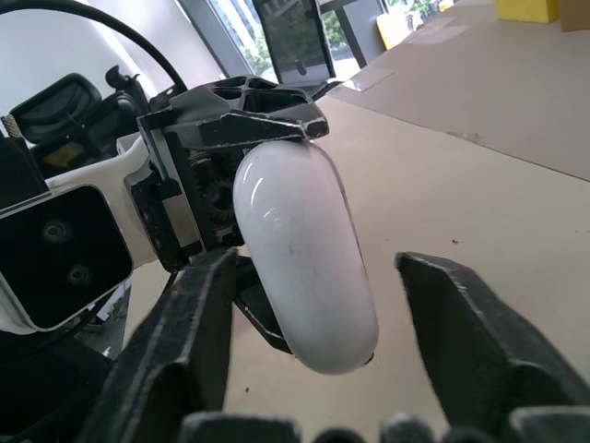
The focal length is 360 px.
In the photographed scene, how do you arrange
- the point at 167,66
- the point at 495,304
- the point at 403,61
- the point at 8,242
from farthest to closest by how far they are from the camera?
the point at 403,61, the point at 167,66, the point at 8,242, the point at 495,304

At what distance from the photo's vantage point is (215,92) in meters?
0.130

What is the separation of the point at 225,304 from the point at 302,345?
0.070 feet

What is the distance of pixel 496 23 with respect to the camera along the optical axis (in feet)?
1.541

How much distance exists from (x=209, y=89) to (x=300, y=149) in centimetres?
6.4

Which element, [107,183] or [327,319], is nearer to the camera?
[327,319]

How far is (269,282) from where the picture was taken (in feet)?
0.282

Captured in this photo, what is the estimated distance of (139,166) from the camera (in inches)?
6.07

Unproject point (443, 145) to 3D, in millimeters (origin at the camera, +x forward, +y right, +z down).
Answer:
(339, 136, -73)

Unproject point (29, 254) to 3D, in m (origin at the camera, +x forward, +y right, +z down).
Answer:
(0.124, -0.095, 0.011)

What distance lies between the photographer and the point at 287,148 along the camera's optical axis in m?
0.087

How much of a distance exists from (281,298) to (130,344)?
0.110 feet

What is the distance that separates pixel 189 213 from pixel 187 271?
0.263ft

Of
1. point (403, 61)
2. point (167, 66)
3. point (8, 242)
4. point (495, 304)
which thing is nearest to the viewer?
point (495, 304)

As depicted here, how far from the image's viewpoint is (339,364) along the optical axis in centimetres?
8.5

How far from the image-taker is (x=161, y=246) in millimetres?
157

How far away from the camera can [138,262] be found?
16.1cm

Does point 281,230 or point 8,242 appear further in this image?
point 8,242

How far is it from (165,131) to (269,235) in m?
0.075

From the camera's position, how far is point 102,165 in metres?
0.151

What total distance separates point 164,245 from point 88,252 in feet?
0.097

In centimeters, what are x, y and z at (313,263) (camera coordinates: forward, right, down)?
(8.0, 0.3, 0.9)

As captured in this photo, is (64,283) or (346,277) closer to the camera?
(346,277)
